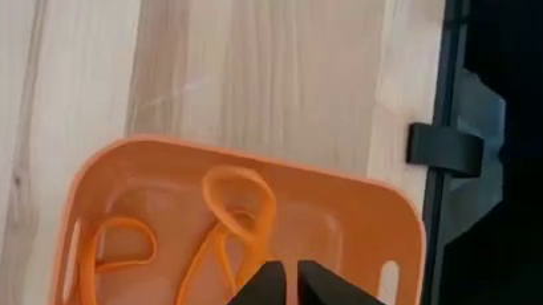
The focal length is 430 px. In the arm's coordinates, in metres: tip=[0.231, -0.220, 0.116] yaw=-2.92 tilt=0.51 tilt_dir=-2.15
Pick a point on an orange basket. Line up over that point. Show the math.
Orange basket: at (157, 292)
Spot straight below the gripper: (183, 246)
Offset right in the picture ≈ -0.013 m
Offset up in the picture ≈ -0.023 m
Picture right, in the arm's axes = (cos(yaw), sin(yaw)) = (cos(-2.92), sin(-2.92)) = (-0.976, -0.220)
Picture up, in the arm's axes = (-sin(yaw), cos(yaw)) = (0.220, -0.976)
Move = offset right × picture right + offset up × picture up = -0.013 × (-0.976, -0.220) + (-0.023) × (0.220, -0.976) = (0.008, 0.025) m
Target = tip + move = (0.231, -0.220) + (0.008, 0.025) = (0.239, -0.195) m
Distance to move = √(0.008² + 0.025²) = 0.026 m
Lined up before moving (within 0.02 m)? 0.026 ≥ 0.02, so no
